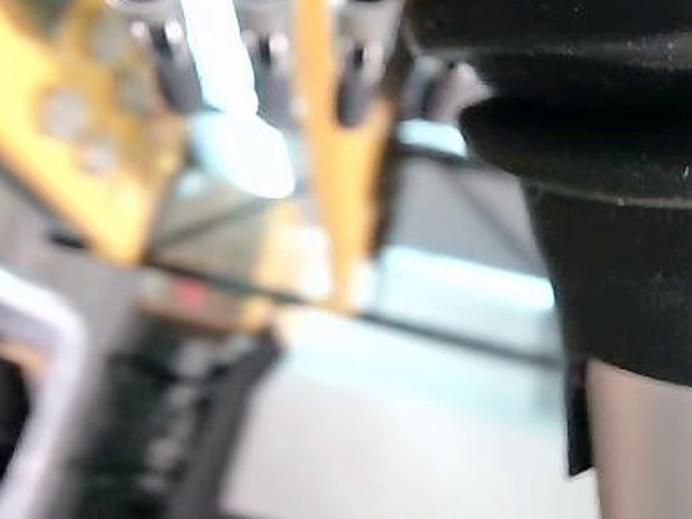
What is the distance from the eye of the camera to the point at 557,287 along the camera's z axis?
8.7 cm

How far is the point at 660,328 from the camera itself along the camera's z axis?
0.257 ft

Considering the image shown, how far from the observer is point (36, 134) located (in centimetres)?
72.7

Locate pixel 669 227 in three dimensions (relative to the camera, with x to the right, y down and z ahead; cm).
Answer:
(3.8, -0.4, 6.9)

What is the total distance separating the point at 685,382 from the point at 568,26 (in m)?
0.053

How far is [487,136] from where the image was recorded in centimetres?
7.3

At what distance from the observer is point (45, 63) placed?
2.340 feet

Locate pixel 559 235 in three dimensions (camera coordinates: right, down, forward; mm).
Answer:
(30, -4, 80)

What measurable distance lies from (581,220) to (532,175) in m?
0.011

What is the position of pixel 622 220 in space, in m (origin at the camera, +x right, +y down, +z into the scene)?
(0.034, -0.005, 0.072)

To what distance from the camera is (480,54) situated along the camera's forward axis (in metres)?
0.065

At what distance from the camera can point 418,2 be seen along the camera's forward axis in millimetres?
69

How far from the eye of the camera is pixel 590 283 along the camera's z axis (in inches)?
3.17

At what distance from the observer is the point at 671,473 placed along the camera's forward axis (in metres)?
0.088

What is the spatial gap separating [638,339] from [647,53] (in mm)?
43
